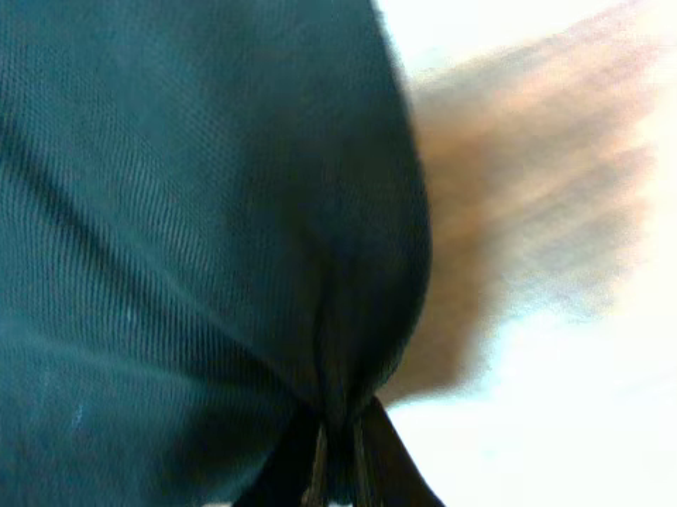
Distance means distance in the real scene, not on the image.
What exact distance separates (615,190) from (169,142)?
8.5 centimetres

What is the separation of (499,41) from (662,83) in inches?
1.13

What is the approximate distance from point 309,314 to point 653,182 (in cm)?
6.9

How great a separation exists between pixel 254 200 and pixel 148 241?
24 mm

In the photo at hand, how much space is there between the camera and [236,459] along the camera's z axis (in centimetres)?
10.5

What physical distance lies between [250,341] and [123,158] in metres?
0.045

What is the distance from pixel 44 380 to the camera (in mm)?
108

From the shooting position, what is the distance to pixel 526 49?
7.8cm

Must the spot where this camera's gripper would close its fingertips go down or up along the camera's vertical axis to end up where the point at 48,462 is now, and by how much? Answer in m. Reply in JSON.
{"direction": "down", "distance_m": 0.018}

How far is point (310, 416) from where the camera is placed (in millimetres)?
80

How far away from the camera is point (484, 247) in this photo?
88 mm

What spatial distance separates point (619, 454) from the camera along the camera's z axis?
0.321 feet

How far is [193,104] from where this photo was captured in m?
0.087

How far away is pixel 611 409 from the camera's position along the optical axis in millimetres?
95

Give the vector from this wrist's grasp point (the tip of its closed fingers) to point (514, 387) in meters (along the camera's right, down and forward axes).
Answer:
(0.037, -0.006, 0.001)

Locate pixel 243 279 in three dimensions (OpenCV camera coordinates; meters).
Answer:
(-0.019, 0.005, 0.093)

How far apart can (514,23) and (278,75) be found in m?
0.042

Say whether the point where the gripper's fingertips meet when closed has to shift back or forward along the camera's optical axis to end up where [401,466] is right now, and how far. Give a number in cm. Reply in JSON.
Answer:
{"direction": "back", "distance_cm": 3.2}

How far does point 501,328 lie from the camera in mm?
93

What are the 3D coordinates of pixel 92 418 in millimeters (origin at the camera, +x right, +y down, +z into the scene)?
(-59, 40, 109)

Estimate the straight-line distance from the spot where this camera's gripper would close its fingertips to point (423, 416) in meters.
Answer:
0.019

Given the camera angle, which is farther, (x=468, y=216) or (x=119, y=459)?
(x=119, y=459)

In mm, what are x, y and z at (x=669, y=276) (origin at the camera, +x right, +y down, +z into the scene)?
(63, 4, 86)
